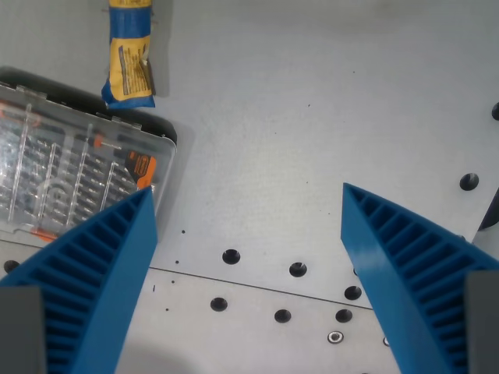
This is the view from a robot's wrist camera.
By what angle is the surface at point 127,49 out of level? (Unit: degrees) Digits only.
8
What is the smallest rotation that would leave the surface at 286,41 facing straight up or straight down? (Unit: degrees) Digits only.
0
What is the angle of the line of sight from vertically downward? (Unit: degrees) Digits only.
24
